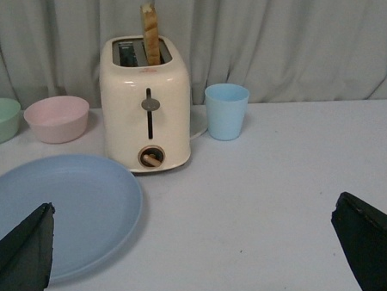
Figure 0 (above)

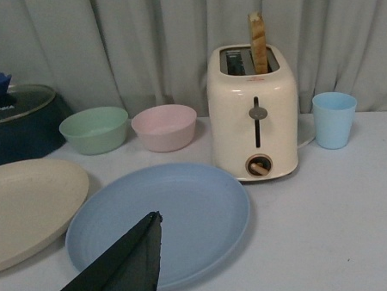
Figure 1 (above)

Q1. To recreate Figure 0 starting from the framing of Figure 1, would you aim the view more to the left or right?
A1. Right

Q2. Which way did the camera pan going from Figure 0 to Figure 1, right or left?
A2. Left

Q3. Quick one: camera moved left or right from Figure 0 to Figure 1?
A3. Left

